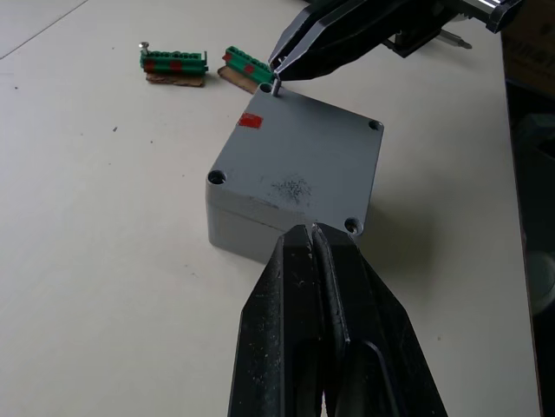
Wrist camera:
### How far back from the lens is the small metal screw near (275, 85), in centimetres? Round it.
18 centimetres

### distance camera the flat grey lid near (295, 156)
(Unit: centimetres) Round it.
16 centimetres

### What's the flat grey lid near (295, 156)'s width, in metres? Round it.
0.07 metres

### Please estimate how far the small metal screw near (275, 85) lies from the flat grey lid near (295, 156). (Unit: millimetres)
44 millimetres

